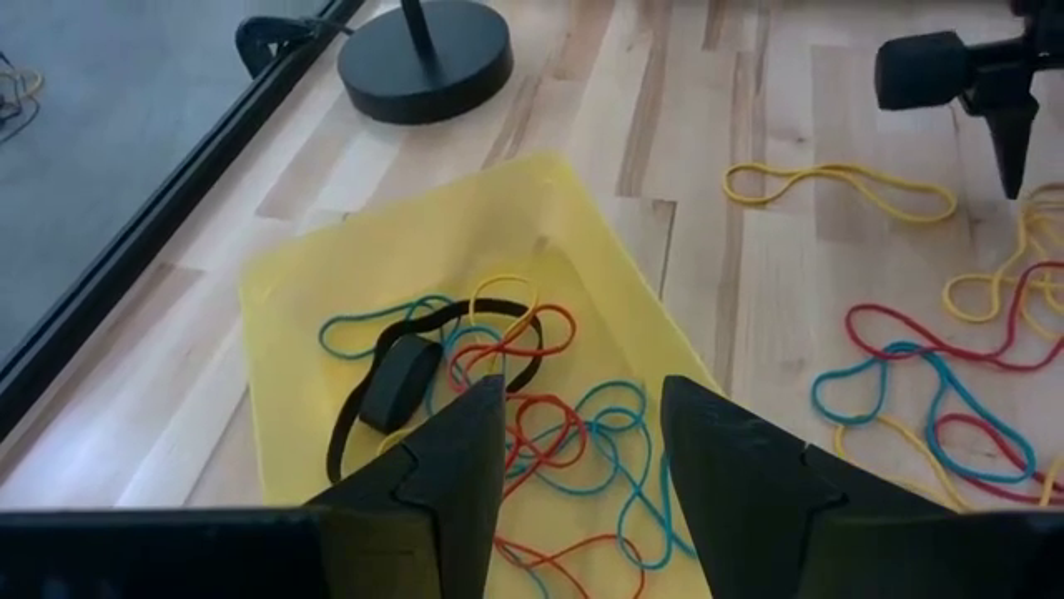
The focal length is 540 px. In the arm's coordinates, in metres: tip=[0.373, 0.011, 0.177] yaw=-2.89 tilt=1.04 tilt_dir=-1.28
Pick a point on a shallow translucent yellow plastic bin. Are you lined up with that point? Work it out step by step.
Shallow translucent yellow plastic bin: at (511, 222)
Where the gripper would land if lowered straight down: (586, 586)
Gap right in the image: about -0.034 m
Gap up in the image: about 0.201 m
Image right, in the arm's axes = (cos(yaw), sin(yaw)) = (cos(-2.89), sin(-2.89)) = (-0.969, -0.249)
Image up, in the arm's axes = (-sin(yaw), cos(yaw)) = (0.249, -0.969)
Move = gap right * image right + gap up * image up = -0.034 * (-0.969, -0.249) + 0.201 * (0.249, -0.969) = (0.083, -0.186) m
Goal = tip + move = (0.373, 0.011) + (0.083, -0.186) = (0.456, -0.175) m
Length of the move = sqrt(0.083^2 + (-0.186)^2) = 0.204 m
Lined up (within 0.02 m)? 0.204 >= 0.02, so no
